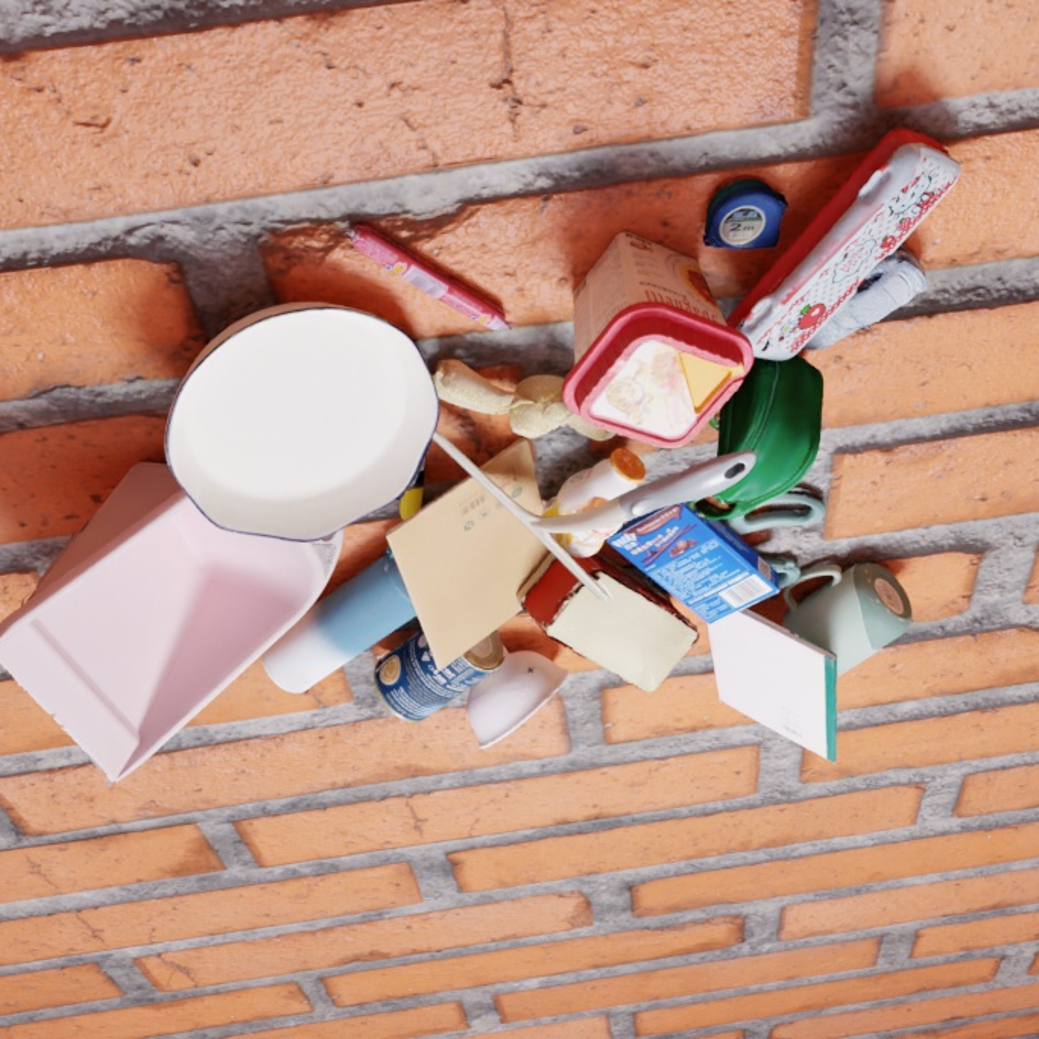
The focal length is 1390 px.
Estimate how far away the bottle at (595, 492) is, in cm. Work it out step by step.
Edges: (629, 448), (566, 549)
Real size ≈ 10.3 cm
Size in pixels = sqrt((629 - 566)^2 + (549 - 448)^2) = 119 px
Distance = focal length * real size / size in pixels = 1390 * 10.3 / 119 = 120.3 cm
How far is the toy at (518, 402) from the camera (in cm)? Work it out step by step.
Edges: (435, 367), (613, 435)
Real size ≈ 15.1 cm
Size in pixels = sqrt((613 - 435)^2 + (435 - 367)^2) = 191 px
Distance = focal length * real size / size in pixels = 1390 * 15.1 / 191 = 109.9 cm
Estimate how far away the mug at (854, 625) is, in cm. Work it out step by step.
Edges: (794, 633), (890, 570)
Real size ≈ 11.4 cm
Size in pixels = sqrt((890 - 794)^2 + (633 - 570)^2) = 115 px
Distance = focal length * real size / size in pixels = 1390 * 11.4 / 115 = 137.8 cm
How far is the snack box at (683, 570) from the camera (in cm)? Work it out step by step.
Edges: (641, 517), (751, 606)
Real size ≈ 13.2 cm
Size in pixels = sqrt((751 - 641)^2 + (606 - 517)^2) = 141 px
Distance = focal length * real size / size in pixels = 1390 * 13.2 / 141 = 130.1 cm
